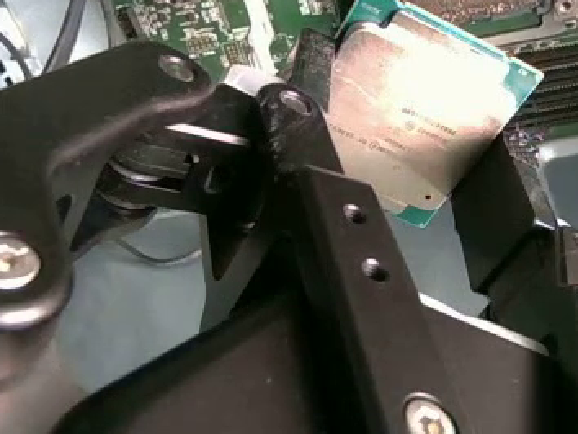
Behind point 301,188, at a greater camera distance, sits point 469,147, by 5.5 centimeters.
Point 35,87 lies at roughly 9.1 centimeters from the camera.
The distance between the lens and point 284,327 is 7.8 centimeters.
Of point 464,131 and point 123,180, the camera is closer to point 123,180.
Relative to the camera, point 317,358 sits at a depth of 7.6 centimeters.
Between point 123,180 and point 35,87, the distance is 2.3 centimeters.
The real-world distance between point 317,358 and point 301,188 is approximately 2.5 centimeters.
